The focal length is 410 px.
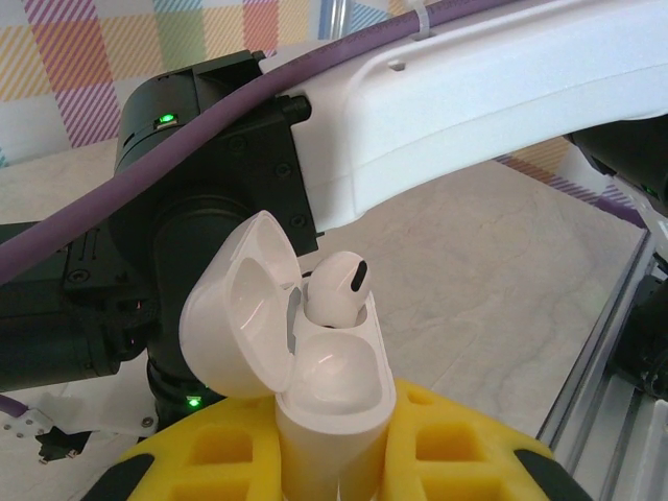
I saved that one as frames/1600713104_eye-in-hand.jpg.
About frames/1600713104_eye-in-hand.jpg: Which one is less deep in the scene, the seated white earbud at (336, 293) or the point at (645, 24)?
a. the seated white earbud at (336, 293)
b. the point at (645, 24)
a. the seated white earbud at (336, 293)

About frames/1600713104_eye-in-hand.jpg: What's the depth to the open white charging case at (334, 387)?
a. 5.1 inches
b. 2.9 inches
b. 2.9 inches

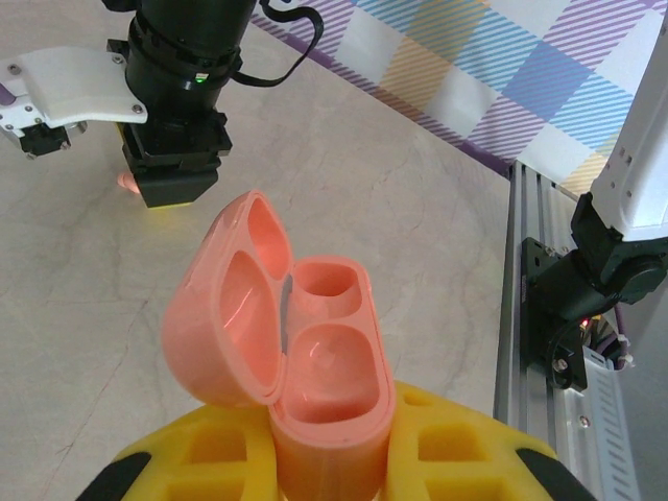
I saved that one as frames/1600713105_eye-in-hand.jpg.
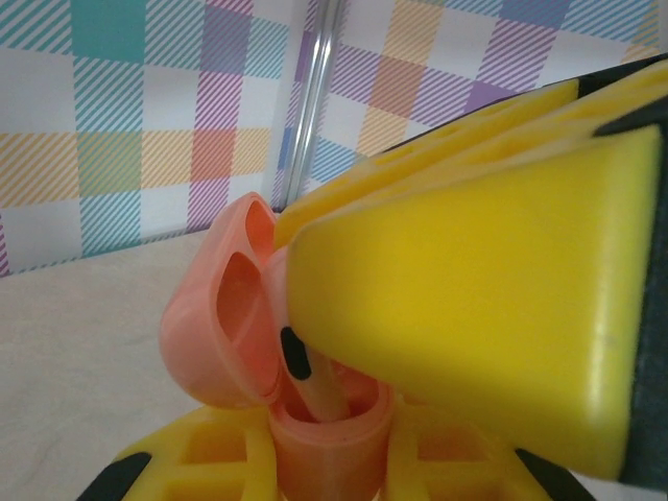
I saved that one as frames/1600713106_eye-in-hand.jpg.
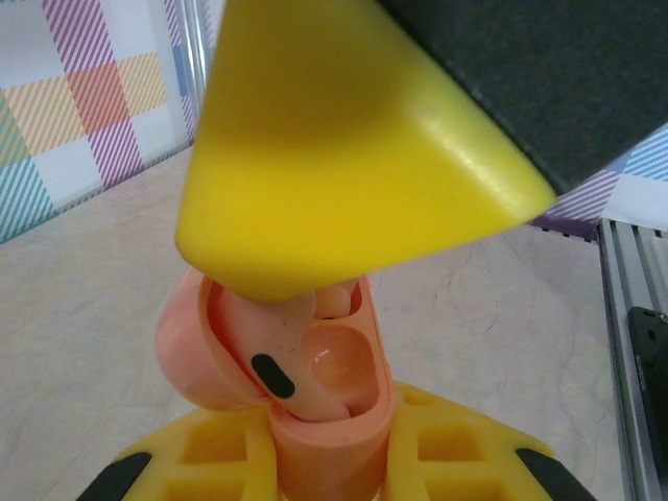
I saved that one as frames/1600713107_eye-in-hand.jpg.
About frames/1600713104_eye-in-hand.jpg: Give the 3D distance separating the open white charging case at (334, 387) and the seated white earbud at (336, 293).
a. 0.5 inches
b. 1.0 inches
b. 1.0 inches

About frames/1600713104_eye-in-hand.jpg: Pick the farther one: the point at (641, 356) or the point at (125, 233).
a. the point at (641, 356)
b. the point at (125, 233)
a. the point at (641, 356)

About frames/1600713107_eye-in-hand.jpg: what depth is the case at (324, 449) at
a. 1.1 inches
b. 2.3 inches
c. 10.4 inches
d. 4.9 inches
b. 2.3 inches

